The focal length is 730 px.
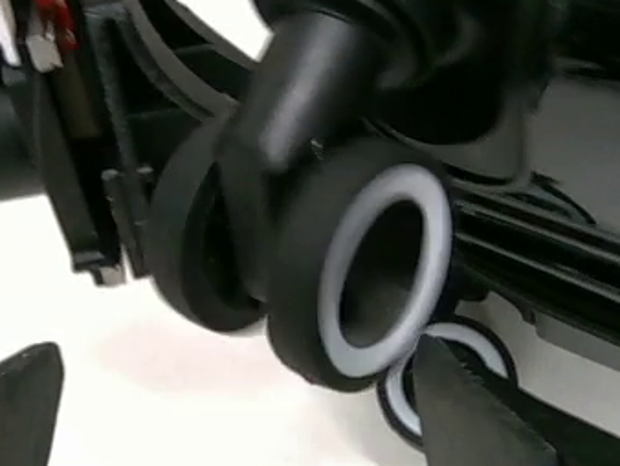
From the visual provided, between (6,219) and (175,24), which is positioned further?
(6,219)

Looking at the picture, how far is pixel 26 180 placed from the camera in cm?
20.9

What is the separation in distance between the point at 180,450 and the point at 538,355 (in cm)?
17.5

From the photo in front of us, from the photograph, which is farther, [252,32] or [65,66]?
[252,32]

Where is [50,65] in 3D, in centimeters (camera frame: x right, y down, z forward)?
(-6.9, -4.4, 18.7)

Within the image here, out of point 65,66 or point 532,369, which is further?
point 532,369

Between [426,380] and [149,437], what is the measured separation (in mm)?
248

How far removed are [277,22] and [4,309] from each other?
316mm

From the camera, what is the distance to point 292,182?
15.4 cm

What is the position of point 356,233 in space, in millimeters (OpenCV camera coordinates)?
(9, 1, 152)

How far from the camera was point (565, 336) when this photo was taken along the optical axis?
1.011 ft

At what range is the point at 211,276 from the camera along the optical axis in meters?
0.170

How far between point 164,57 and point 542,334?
0.211 m

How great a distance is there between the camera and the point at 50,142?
0.197 m

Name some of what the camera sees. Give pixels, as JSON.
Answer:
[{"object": "white-rimmed wheel", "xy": [360, 274]}]

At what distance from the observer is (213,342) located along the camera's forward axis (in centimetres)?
36.7

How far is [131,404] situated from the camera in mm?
365

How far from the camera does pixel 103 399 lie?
0.370 metres
